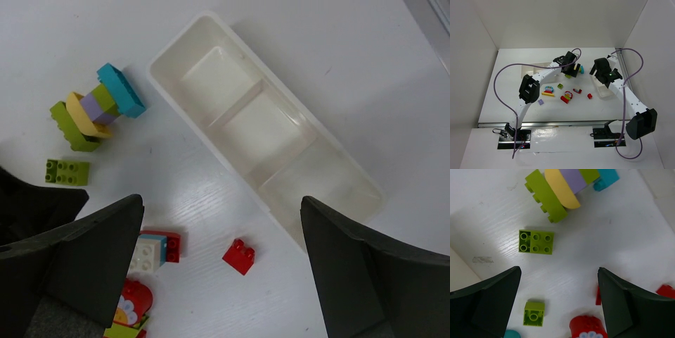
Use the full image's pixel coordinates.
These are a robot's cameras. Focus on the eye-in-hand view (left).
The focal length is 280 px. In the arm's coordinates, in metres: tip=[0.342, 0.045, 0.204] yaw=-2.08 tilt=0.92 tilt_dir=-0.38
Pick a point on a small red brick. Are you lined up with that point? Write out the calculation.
Small red brick: pixel (239, 255)
Spot straight below the gripper: (247, 190)
Offset right in the image ≈ -0.014 m
Offset up in the image ≈ -0.073 m
Image right, in the arm's axes = (cos(yaw), sin(yaw)) = (cos(-2.08), sin(-2.08)) = (-0.487, -0.873)
Image up, in the arm's axes = (-sin(yaw), cos(yaw)) = (0.873, -0.487)
Move = offset right × image right + offset up × image up = -0.014 × (-0.487, -0.873) + (-0.073) × (0.873, -0.487) = (-0.057, 0.048) m
Target = tip + move = (0.342, 0.045) + (-0.057, 0.048) = (0.285, 0.093) m
Length of the move = √((-0.057)² + 0.048²) = 0.075 m
Lined up (within 0.02 m)? 0.075 ≥ 0.02, so no
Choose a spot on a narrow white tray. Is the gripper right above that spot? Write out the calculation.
Narrow white tray: pixel (267, 130)
Spot straight below the gripper: (247, 190)
Offset right in the image ≈ 0.016 m
Offset up in the image ≈ 0.070 m
Image right, in the arm's axes = (cos(yaw), sin(yaw)) = (cos(-2.08), sin(-2.08)) = (-0.487, -0.873)
Image up, in the arm's axes = (-sin(yaw), cos(yaw)) = (0.873, -0.487)
Move = offset right × image right + offset up × image up = 0.016 × (-0.487, -0.873) + 0.070 × (0.873, -0.487) = (0.053, -0.048) m
Target = tip + move = (0.342, 0.045) + (0.053, -0.048) = (0.395, -0.003) m
Length of the move = √(0.053² + (-0.048)²) = 0.072 m
Lined up (within 0.02 m)? 0.072 ≥ 0.02, so no
